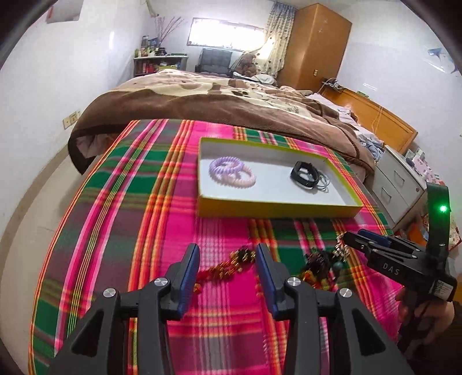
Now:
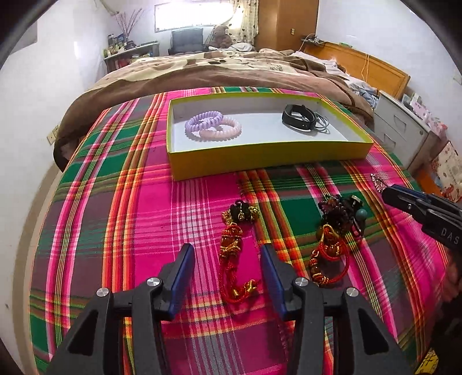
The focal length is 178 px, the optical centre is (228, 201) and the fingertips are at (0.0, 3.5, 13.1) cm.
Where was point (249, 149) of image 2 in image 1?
[260, 205]
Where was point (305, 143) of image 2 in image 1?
[304, 205]
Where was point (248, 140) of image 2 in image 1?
[260, 192]
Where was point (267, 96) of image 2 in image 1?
[281, 150]
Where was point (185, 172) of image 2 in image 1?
[208, 212]
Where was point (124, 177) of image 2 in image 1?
[154, 200]
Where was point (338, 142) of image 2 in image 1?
[332, 206]
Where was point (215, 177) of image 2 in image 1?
[231, 220]
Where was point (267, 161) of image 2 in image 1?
[273, 213]
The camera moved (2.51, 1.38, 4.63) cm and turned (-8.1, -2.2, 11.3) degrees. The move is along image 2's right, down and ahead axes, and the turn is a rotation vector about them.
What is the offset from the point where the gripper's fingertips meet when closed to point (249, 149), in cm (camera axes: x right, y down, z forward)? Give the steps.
Same point in image 1: (260, 205)
Lens distortion: small
Without the rotation = (260, 205) rotated by (8.1, 2.2, -11.3) degrees = (265, 173)
Disparity in y = 173 − 149 = 24 px
Pixels from centre = 173 − 201 = -28 px
Depth = (focal length × move down − pixels from centre × move ahead) / disparity = (178 × 1.38 − (-28) × 4.63) / 24 = (245.64 − (-129.64)) / 24 = 375.28 / 24 = 15.6 cm
Right of the camera ≈ 1.8 cm
Down from the camera ≈ -4.8 cm
From the fingertips = (right, down, depth) − fingertips = (1.8, -4.8, 15.6) − (0.0, 3.5, 13.1) = (1.8, -8.3, 2.5) cm
Is that point where the fingertips would close? no
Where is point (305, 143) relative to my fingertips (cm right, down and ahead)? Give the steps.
Same point in image 1: (304, 205)
Lens distortion: too large to triangulate
Depth by eye ≈ 16.3 cm
Right of the camera ≈ 7.8 cm
Down from the camera ≈ -6.0 cm
From the fingertips = (right, down, depth) − fingertips = (7.8, -6.0, 16.3) − (0.0, 3.5, 13.1) = (7.8, -9.5, 3.2) cm
Is that point where the fingertips would close? no
